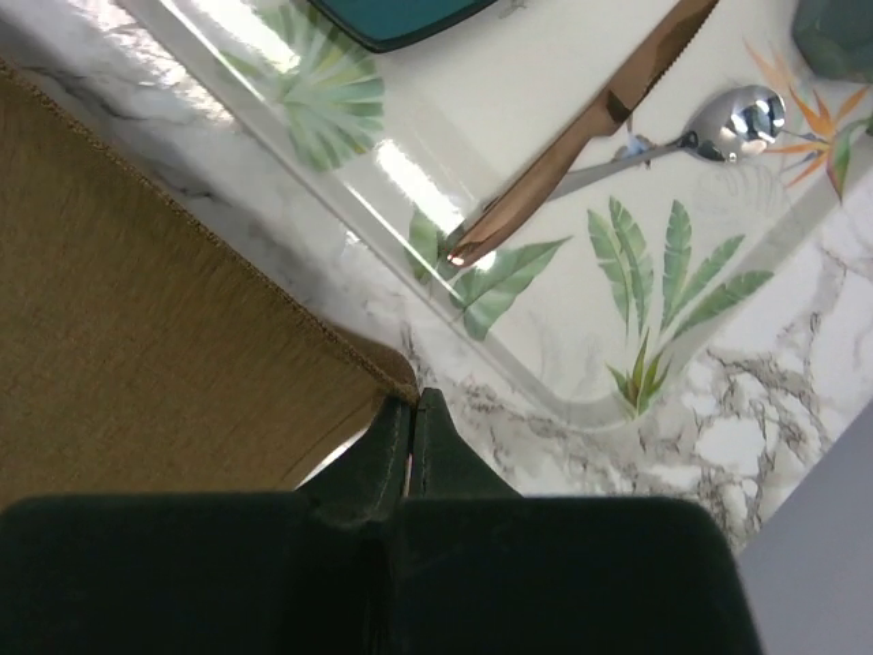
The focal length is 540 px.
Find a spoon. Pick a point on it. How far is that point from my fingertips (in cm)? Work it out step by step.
Where the fingertips would meet: at (418, 401), depth: about 14.9 cm
Spoon: at (741, 122), depth: about 26.6 cm
Ahead = object depth - fingertip depth = 26.6 - 14.9 = 11.7 cm
Right of the fingertips: about 15.7 cm
Down from the fingertips: about -12.4 cm
Total distance = sqrt(ahead^2 + right^2 + down^2) = sqrt(11.7^2 + 15.7^2 + (-12.4)^2) = 23.2 cm
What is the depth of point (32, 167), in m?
0.192
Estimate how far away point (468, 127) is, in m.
0.253
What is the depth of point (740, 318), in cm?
32.5
